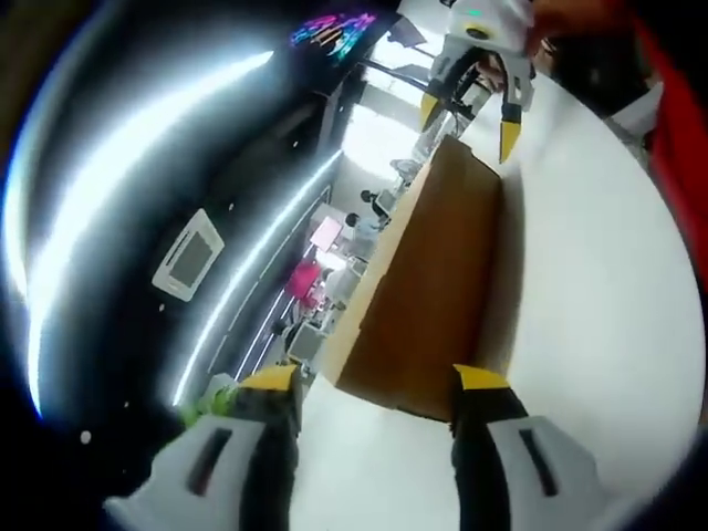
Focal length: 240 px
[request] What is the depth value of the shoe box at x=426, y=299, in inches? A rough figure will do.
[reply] 7 inches
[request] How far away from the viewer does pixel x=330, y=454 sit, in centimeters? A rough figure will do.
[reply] 31 centimeters
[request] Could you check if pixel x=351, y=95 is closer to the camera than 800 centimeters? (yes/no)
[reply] Yes
